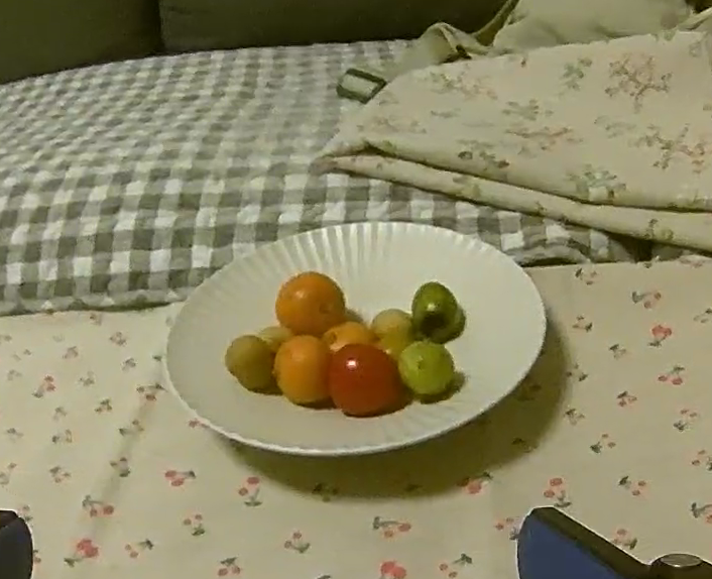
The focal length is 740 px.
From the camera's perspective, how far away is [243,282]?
0.477 metres

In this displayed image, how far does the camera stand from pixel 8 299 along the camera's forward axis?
53.3 centimetres

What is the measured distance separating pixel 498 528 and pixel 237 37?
0.785 metres

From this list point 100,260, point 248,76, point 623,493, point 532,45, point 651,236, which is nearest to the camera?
point 623,493

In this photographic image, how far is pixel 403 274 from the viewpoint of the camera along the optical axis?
48.0 cm

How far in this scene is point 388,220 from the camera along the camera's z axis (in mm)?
513

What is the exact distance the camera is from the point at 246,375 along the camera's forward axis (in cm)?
40.7

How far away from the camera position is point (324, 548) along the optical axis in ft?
1.104

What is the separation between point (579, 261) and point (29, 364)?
37.3cm

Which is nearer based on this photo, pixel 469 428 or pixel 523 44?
pixel 469 428

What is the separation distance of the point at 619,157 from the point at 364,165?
189 millimetres

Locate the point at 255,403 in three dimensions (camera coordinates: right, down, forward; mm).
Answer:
(-53, 61, 397)

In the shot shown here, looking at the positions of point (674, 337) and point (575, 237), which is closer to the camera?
point (674, 337)

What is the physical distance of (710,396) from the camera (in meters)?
0.366

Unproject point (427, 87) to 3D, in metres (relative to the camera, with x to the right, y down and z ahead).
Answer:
(0.065, -0.179, 0.653)

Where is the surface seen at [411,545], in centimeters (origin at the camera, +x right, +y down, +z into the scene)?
(2.7, 11.6, 33.1)

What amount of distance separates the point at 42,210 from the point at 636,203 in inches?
17.32

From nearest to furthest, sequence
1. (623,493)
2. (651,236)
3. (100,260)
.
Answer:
(623,493), (651,236), (100,260)

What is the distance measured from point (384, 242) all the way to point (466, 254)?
0.058 metres

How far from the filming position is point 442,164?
0.520 m

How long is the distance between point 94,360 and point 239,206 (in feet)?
0.496

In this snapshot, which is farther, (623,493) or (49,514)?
(49,514)

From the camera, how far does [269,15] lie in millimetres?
923
